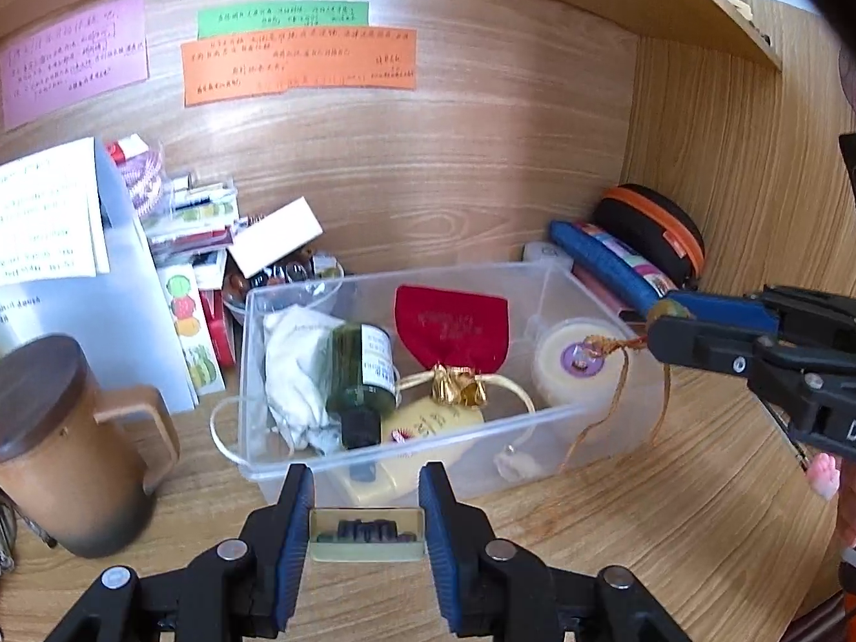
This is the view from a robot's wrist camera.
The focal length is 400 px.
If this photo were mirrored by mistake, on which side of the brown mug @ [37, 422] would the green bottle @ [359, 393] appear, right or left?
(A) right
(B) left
B
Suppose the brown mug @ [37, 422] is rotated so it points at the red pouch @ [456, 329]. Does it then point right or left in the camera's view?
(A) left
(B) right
B
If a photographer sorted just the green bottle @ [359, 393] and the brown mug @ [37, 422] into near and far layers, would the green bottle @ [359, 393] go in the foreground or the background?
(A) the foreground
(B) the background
B
